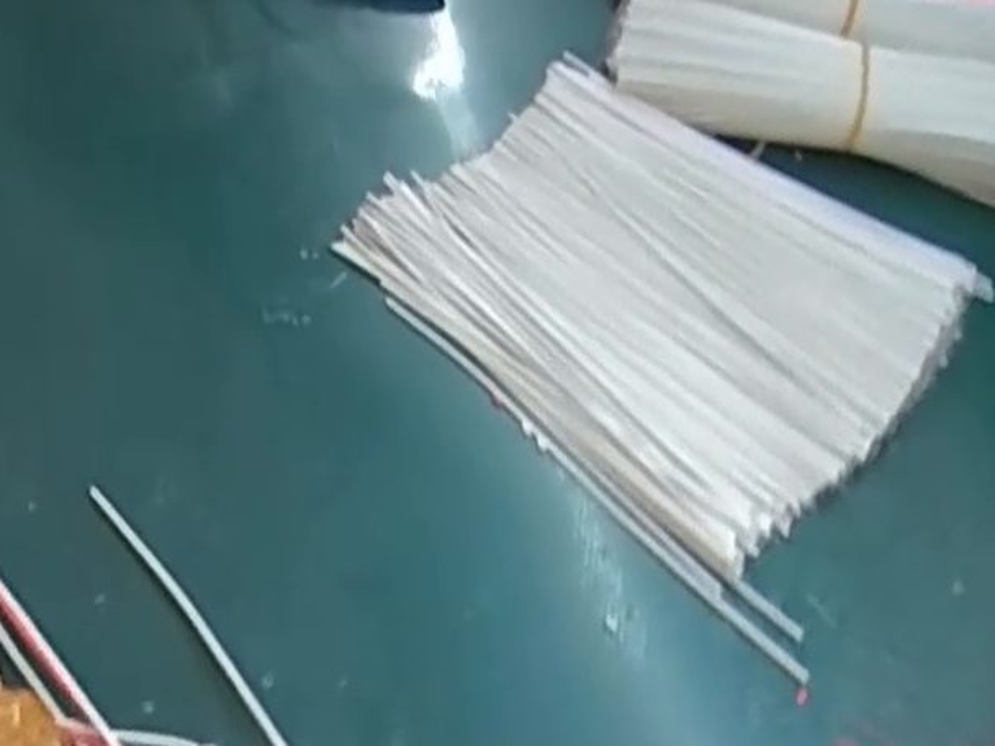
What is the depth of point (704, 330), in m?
0.315
